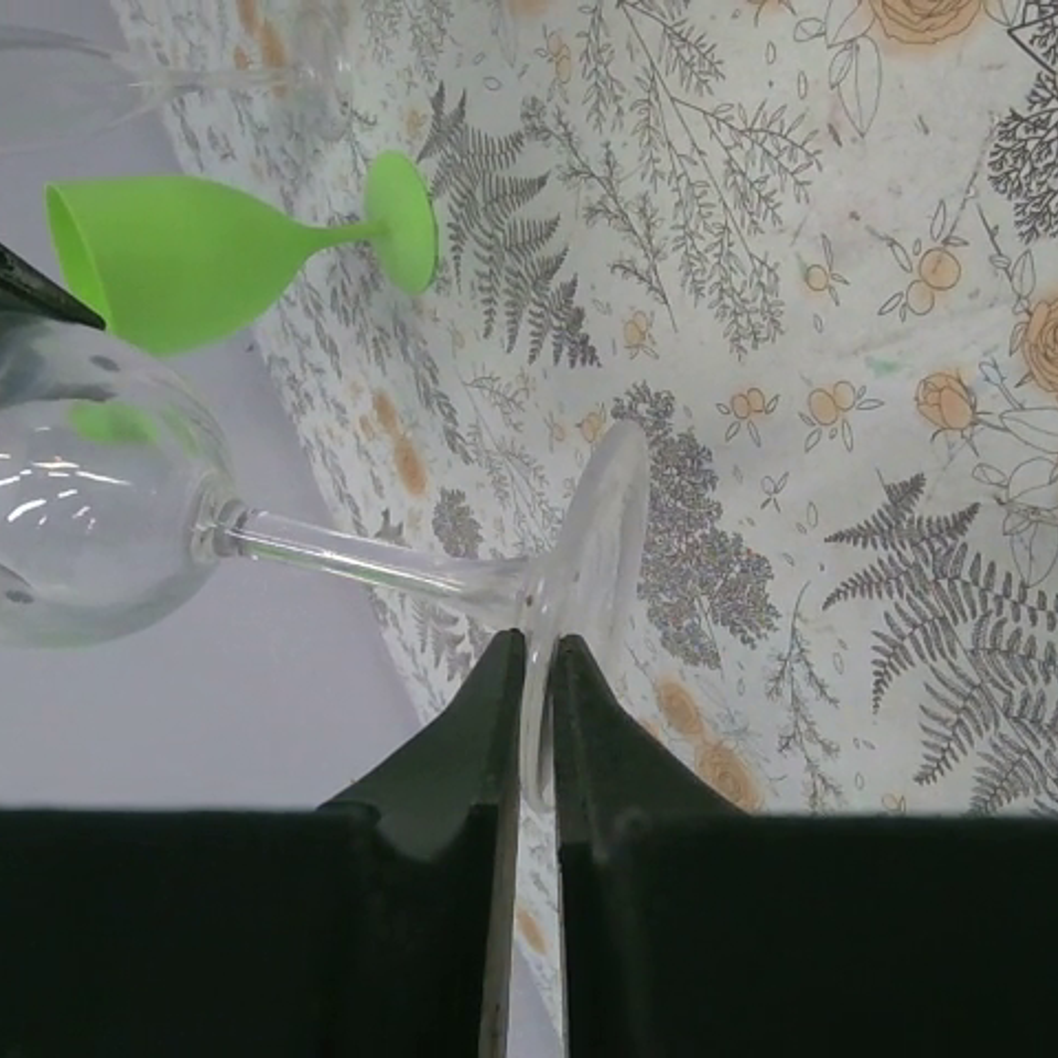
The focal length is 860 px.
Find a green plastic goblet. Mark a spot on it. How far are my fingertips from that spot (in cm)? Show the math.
Where the fingertips would meet: pixel (536, 648), depth ~ 14.9 cm
Green plastic goblet: pixel (179, 258), depth ~ 37.2 cm
Ahead = object depth - fingertip depth = 37.2 - 14.9 = 22.3 cm
Right of the fingertips ~ -16.2 cm
Down from the fingertips ~ -14.2 cm
Total distance = sqrt(ahead**2 + right**2 + down**2) = sqrt(22.3**2 + (-16.2)**2 + (-14.2)**2) = 31.0 cm
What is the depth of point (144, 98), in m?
0.46
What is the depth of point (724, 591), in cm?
36.6
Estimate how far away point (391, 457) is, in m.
0.58
